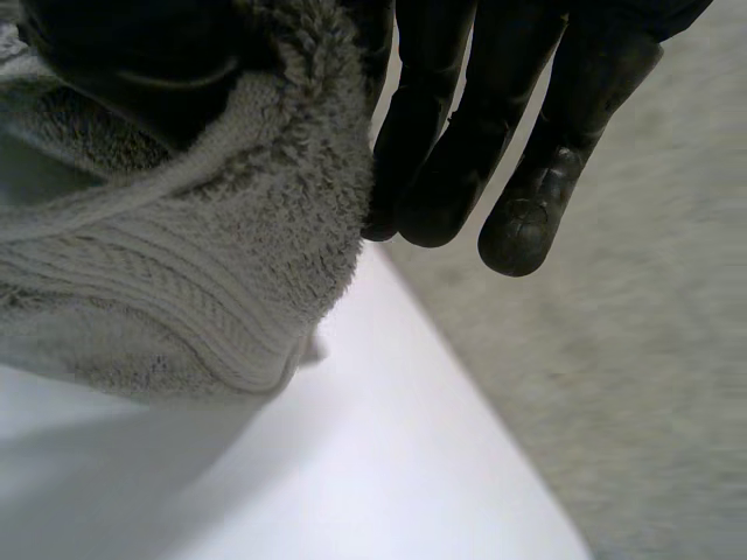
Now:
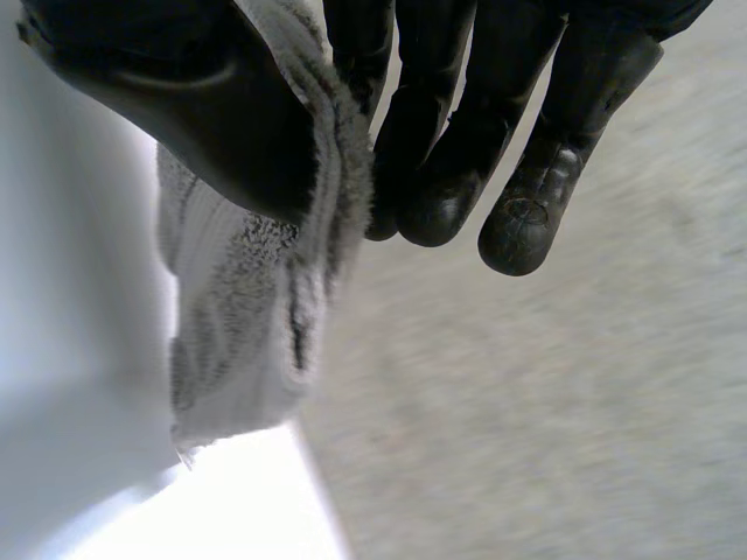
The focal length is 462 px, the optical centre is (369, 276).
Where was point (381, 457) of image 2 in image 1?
[562, 392]
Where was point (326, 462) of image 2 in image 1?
[509, 405]
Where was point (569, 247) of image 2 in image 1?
[727, 147]
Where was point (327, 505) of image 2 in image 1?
[518, 443]
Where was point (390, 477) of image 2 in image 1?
[575, 409]
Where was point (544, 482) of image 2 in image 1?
[745, 390]
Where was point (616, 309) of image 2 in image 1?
out of view
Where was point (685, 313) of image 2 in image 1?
out of view
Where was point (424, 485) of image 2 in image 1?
[612, 412]
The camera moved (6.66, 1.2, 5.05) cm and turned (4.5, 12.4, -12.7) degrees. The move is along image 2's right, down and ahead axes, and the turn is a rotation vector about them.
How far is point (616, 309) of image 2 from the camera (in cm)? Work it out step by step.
In image 1: out of view, so can't triangulate
Estimated depth ~ 55.9 cm
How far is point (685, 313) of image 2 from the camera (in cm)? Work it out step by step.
In image 1: out of view, so can't triangulate
Estimated depth ~ 54.1 cm
